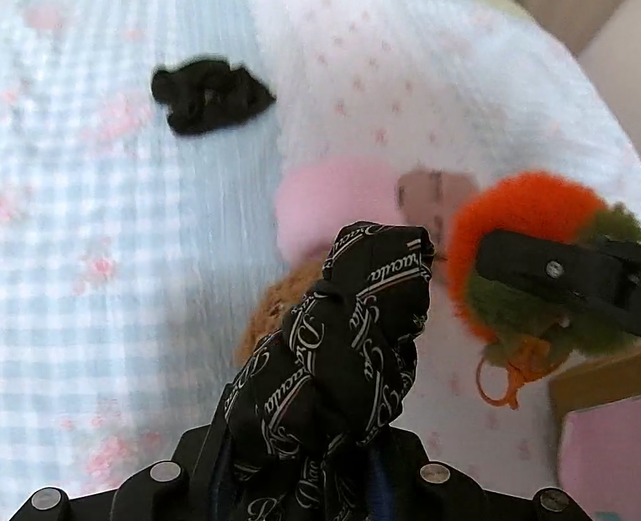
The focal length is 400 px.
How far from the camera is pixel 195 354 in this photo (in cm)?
18.2

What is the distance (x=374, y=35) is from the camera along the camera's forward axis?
35.5 centimetres

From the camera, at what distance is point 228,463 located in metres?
0.08

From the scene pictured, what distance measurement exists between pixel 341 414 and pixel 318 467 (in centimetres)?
1.7

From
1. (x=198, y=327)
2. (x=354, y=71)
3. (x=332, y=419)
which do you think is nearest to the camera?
(x=332, y=419)

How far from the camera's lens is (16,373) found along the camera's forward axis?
153 mm

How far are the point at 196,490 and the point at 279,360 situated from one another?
0.04m

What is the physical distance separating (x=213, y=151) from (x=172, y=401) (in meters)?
0.15

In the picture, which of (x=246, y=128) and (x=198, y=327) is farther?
(x=246, y=128)

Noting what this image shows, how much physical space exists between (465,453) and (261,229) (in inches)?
6.54

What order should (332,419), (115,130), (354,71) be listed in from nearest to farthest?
(332,419) → (115,130) → (354,71)

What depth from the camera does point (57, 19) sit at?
0.28 metres

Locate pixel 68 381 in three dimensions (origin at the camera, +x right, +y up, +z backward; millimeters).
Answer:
(-120, -55, -160)

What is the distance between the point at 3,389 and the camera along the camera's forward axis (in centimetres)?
14.7

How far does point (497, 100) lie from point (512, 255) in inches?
11.75

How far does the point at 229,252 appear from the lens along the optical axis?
0.21 metres

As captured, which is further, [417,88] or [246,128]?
[417,88]

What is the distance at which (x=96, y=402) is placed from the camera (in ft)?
0.52

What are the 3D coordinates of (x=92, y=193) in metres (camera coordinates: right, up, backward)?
(-0.132, 0.042, -0.209)

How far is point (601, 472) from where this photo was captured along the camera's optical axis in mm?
193

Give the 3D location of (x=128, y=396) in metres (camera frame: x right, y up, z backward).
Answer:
(-0.089, -0.062, -0.165)

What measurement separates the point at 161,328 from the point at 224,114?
14.4 centimetres

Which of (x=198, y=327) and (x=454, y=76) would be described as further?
(x=454, y=76)
